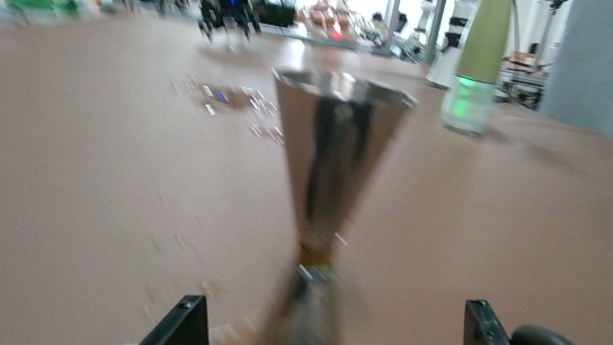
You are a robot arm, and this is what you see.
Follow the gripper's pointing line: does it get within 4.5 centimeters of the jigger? no
